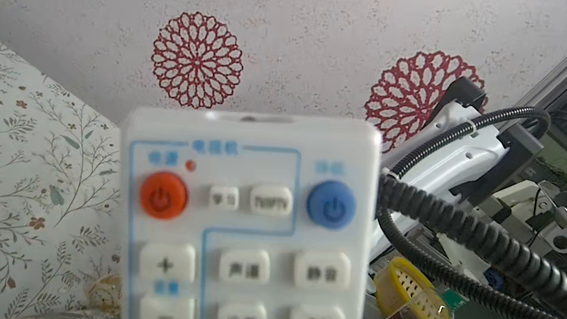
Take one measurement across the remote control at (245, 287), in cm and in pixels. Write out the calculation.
Real size ≈ 4.5 cm
Edges: (125, 287), (365, 287)
Size in the image = 365 − 125 = 240 px
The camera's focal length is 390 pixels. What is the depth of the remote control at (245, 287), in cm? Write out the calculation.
Distance = focal length × real size / size in the image = 390 × 4.5 / 240 = 7.3 cm
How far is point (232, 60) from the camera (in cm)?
71.0
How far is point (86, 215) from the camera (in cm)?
53.1
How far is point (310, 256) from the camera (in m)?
0.072
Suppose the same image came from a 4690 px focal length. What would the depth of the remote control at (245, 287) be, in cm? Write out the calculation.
Distance = focal length × real size / size in the image = 4690 × 4.5 / 240 = 87.9 cm
